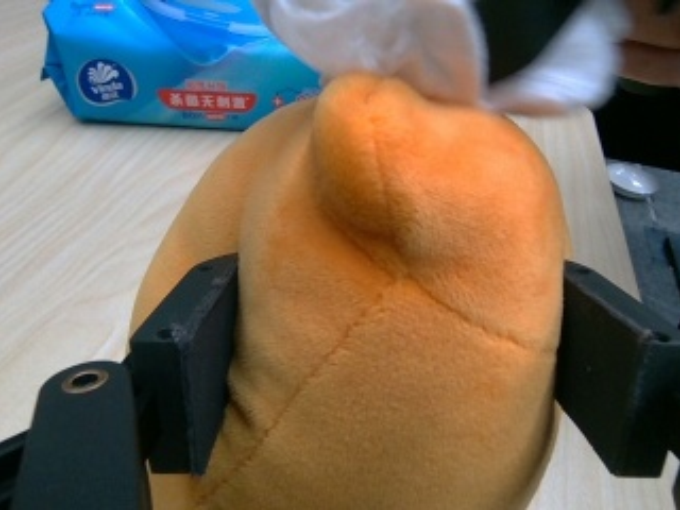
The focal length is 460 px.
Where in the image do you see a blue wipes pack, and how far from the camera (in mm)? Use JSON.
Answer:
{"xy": [175, 66], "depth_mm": 280}

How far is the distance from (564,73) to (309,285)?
0.070 meters

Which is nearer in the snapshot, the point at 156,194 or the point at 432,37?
the point at 432,37

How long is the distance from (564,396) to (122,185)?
0.254m

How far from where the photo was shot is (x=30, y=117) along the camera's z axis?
1.014 ft

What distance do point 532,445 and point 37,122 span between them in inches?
13.74

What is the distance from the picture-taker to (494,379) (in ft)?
0.227

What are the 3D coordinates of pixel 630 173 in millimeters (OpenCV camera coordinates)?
(913, -258, 1430)

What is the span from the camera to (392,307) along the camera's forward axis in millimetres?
69

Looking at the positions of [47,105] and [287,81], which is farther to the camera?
[47,105]

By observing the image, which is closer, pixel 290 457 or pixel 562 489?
pixel 290 457

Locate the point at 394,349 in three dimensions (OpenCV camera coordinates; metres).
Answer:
(0.008, 0.014, 0.068)

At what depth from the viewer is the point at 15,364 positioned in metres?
0.180

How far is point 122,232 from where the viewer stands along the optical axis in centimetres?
23.7

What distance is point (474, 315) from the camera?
69 millimetres

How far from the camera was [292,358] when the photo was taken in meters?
0.072

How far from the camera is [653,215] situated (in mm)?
1355

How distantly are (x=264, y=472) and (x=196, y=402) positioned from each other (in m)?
0.016
